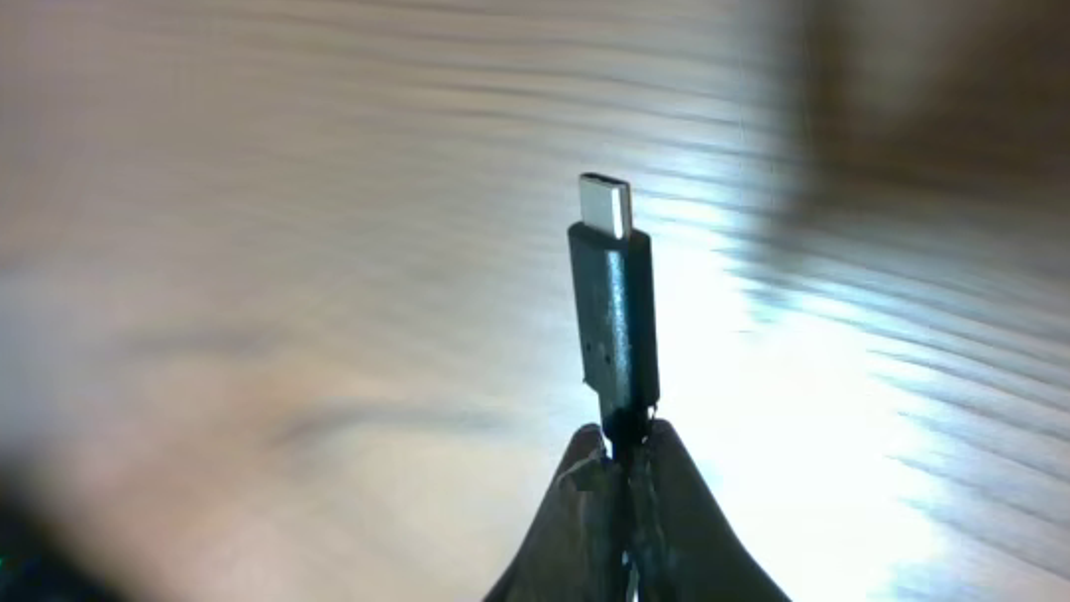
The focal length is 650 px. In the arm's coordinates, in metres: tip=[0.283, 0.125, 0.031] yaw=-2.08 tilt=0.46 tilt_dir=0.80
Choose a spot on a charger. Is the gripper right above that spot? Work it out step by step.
Charger: at (613, 294)
Spot straight below the gripper: (705, 346)
Offset right in the image ≈ 0.001 m
Offset up in the image ≈ 0.029 m
Image right, in the arm's axes = (cos(yaw), sin(yaw)) = (cos(-2.08), sin(-2.08)) = (-0.487, -0.873)
Image up, in the arm's axes = (-sin(yaw), cos(yaw)) = (0.873, -0.487)
Move = offset right × image right + offset up × image up = 0.001 × (-0.487, -0.873) + 0.029 × (0.873, -0.487) = (0.025, -0.015) m
Target = tip + move = (0.283, 0.125) + (0.025, -0.015) = (0.308, 0.110) m
Distance to move = √(0.025² + (-0.015)²) = 0.029 m
Lined up (within 0.02 m)? 0.029 ≥ 0.02, so no
